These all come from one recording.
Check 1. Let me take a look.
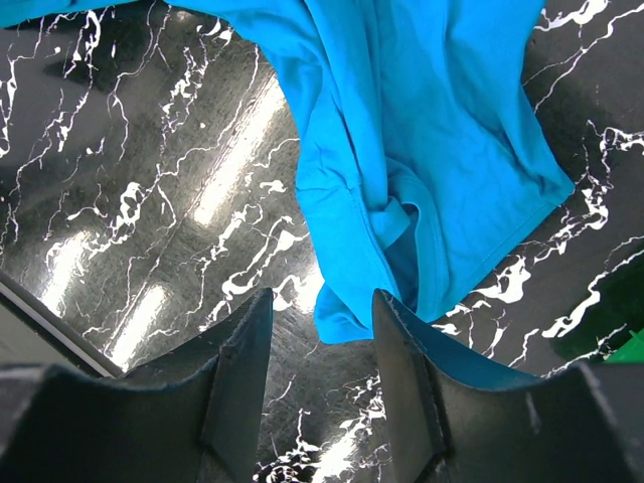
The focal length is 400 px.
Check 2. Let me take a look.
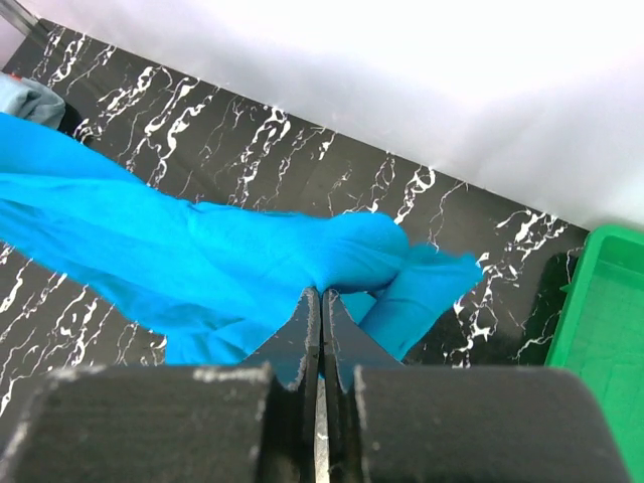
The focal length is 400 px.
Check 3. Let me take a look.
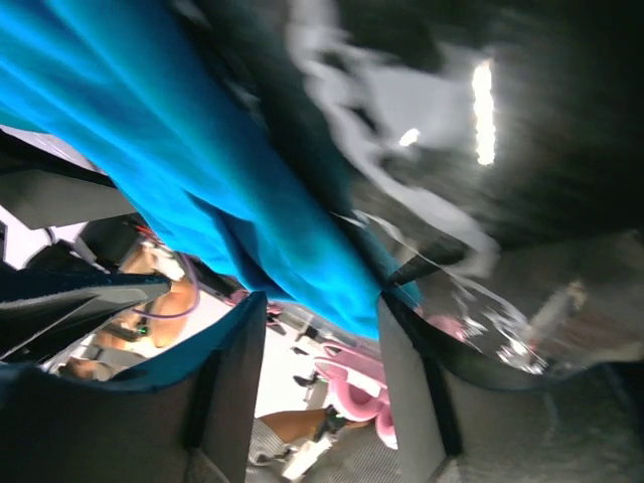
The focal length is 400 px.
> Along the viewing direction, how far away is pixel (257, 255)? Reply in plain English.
Looking through the camera, pixel (257, 255) is about 14.9 centimeters away.
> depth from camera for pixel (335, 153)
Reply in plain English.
The estimated depth of pixel (335, 153) from the camera is 6.8 centimeters.
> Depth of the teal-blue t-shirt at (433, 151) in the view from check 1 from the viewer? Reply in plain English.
From the lens, the teal-blue t-shirt at (433, 151) in the view from check 1 is about 29.4 centimeters away.
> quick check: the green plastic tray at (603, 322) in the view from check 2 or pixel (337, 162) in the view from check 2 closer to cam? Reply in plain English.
Comparing the green plastic tray at (603, 322) in the view from check 2 with pixel (337, 162) in the view from check 2, the nearer to the camera is the green plastic tray at (603, 322) in the view from check 2.
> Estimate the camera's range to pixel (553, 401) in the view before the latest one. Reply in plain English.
In camera coordinates, pixel (553, 401) in the view before the latest one has a depth of 3.2 centimeters.
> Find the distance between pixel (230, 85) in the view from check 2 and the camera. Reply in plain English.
In camera coordinates, pixel (230, 85) in the view from check 2 has a depth of 54.9 centimeters.
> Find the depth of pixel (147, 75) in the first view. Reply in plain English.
Measured from the camera, pixel (147, 75) in the first view is 33.8 centimeters away.
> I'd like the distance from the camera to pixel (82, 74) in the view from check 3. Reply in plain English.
The distance from the camera to pixel (82, 74) in the view from check 3 comes out to 7.1 centimeters.
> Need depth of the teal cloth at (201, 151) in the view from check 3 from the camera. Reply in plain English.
From where the picture was taken, the teal cloth at (201, 151) in the view from check 3 is about 7.2 centimeters away.
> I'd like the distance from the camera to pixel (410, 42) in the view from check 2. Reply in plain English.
Pixel (410, 42) in the view from check 2 has a depth from the camera of 31.2 centimeters.
